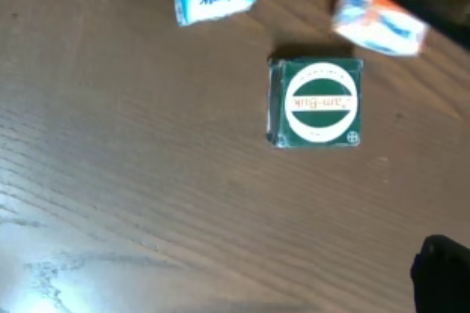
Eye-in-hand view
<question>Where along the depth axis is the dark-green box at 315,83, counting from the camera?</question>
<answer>0.34 meters</answer>
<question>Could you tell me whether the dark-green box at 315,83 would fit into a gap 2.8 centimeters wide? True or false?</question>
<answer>false</answer>
